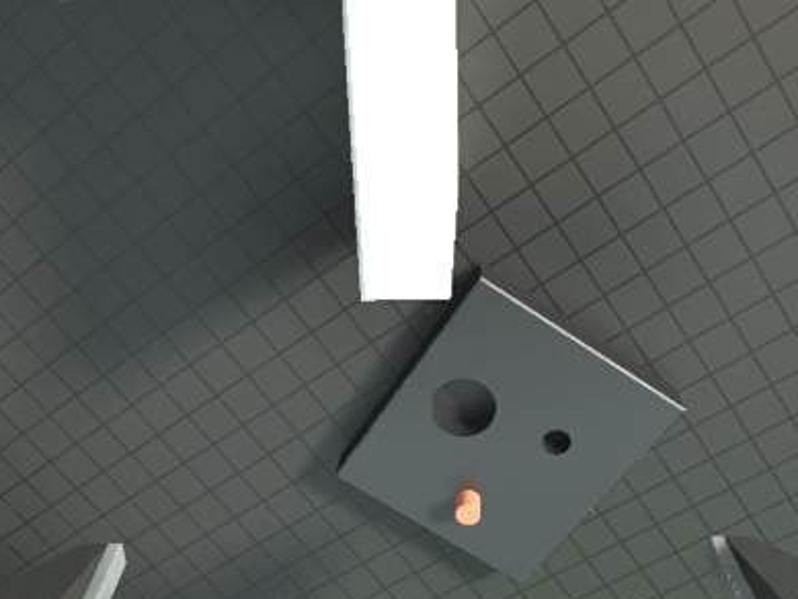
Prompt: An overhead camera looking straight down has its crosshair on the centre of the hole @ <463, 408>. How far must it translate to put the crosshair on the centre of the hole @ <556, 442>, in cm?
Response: 2 centimeters

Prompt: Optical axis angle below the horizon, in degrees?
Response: 69°

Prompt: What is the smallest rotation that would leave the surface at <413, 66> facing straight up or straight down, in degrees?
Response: 0°

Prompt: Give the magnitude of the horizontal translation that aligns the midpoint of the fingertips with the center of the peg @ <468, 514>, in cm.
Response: 3 centimeters

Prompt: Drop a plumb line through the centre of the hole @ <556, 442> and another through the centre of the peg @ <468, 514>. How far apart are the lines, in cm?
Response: 3 centimeters

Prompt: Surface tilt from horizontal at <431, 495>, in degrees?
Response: 0°

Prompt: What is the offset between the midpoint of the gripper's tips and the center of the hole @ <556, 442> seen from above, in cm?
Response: 3 centimeters

